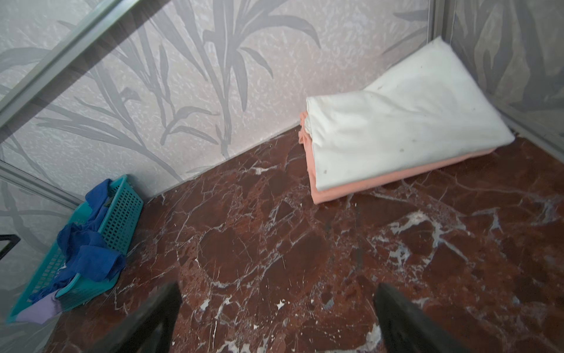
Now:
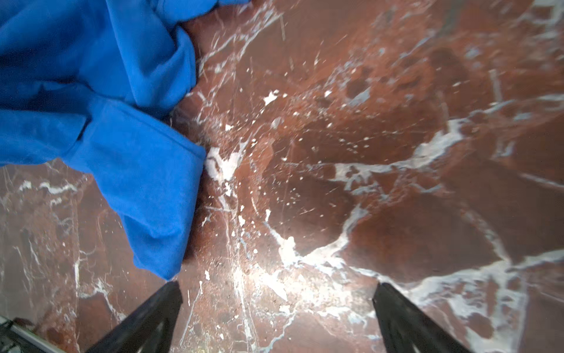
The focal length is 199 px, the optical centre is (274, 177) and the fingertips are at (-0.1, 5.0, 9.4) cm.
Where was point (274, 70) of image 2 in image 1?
[281, 286]
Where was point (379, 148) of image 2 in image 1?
[347, 337]
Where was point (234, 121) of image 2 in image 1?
[259, 321]
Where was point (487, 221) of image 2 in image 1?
out of view
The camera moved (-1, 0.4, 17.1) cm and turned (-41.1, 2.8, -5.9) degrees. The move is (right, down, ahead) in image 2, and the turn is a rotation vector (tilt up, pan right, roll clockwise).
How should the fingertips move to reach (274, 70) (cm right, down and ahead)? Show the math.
Same point in image 1: (281, 286)
Lens distortion: small, but non-square pixels can throw off triangulation
Depth by eye ≈ 18.2 cm
Right of the camera ≈ 0.0 cm
Down from the camera ≈ -9.2 cm
From the fingertips = (right, down, depth) - fingertips = (0.0, -9.2, 18.2) - (-0.1, 5.0, 9.4) = (0.1, -14.2, 8.8) cm
Between the fingers? no
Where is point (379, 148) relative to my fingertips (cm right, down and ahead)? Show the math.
Same point in image 1: (347, 337)
Lens distortion: small, but non-square pixels can throw off triangulation
Depth by eye ≈ 14.8 cm
Right of the camera = (x - centre x) × depth / focal length = (379 - 274) × 14.8 / 199 = 7.8 cm
Down from the camera = (y - centre y) × depth / focal length = (148 - 177) × 14.8 / 199 = -2.2 cm
From the fingertips = (right, down, depth) - fingertips = (7.8, -2.2, 14.8) - (-0.1, 5.0, 9.4) = (7.9, -7.2, 5.4) cm
Between the fingers? no
